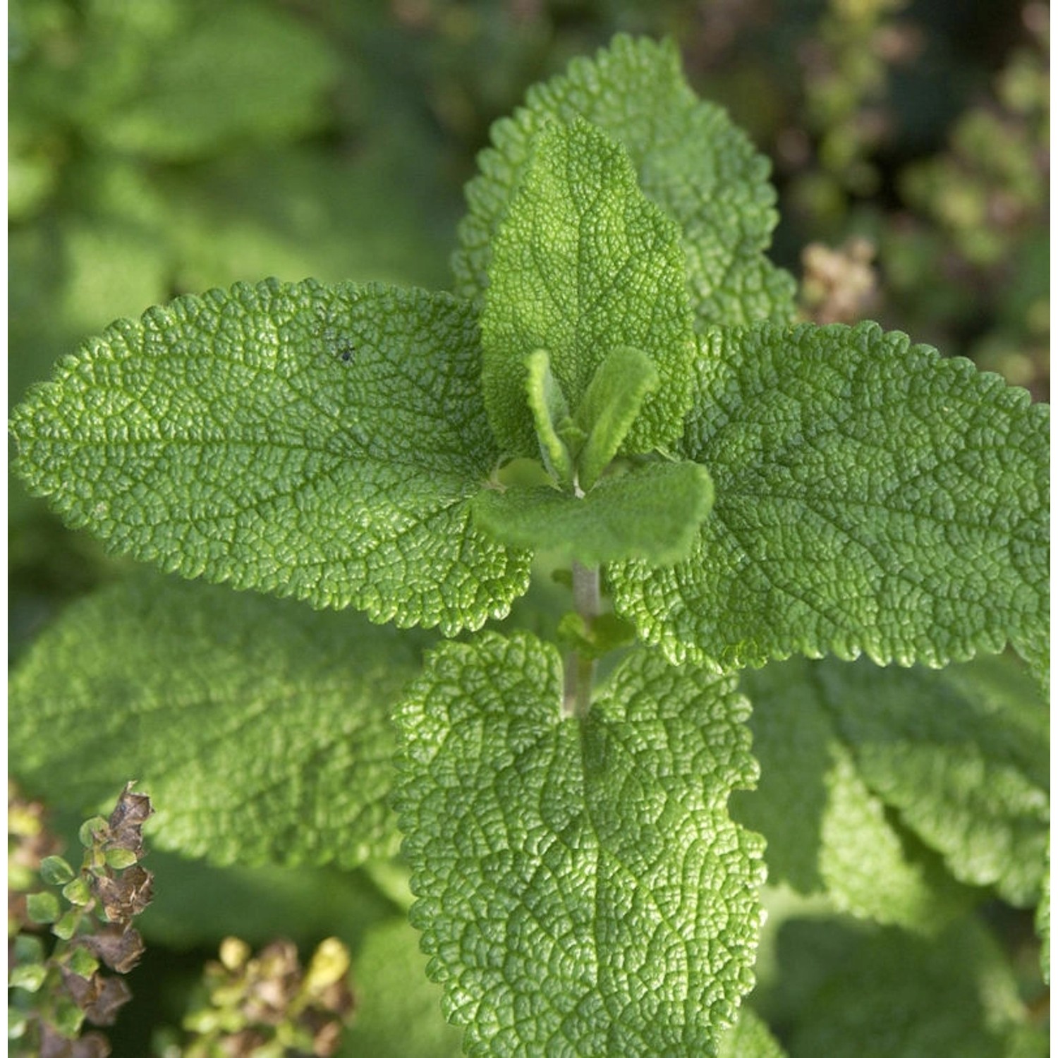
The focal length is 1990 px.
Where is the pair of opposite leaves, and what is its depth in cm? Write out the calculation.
Pixel: (444, 400)
Opposite edges: (36, 393), (1043, 496)
Size in pixels = sqrt((1043 - 36)^2 + (496 - 393)^2) = 1012 px
Actual size ≈ 9.6 cm
Depth = focal length * actual size / size in pixels = 1990 * 9.6 / 1012 = 18.9 cm
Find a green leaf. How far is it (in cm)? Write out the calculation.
Pixel: (283, 450)
Opposite edges: (29, 399), (525, 556)
Size in pixels = sqrt((525 - 29)^2 + (556 - 399)^2) = 520 px
Actual size ≈ 4.9 cm
Depth = focal length * actual size / size in pixels = 1990 * 4.9 / 520 = 18.8 cm
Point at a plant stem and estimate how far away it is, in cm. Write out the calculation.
Pixel: (573, 658)
Opposite edges: (575, 715), (587, 566)
Size in pixels = sqrt((587 - 575)^2 + (715 - 566)^2) = 149 px
Actual size ≈ 1.6 cm
Depth = focal length * actual size / size in pixels = 1990 * 1.6 / 149 = 21.4 cm
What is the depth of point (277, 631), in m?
0.230
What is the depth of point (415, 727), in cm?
19.4
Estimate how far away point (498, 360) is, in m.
0.192
